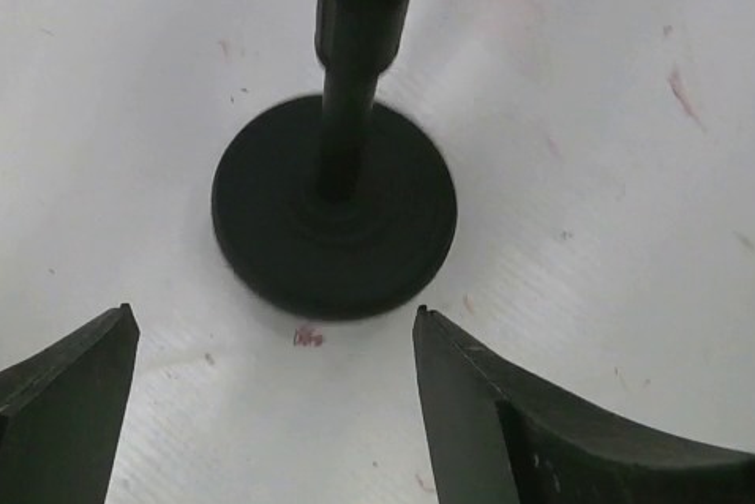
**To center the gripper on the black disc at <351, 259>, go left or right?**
Right

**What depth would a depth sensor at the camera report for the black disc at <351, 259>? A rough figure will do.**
12 inches

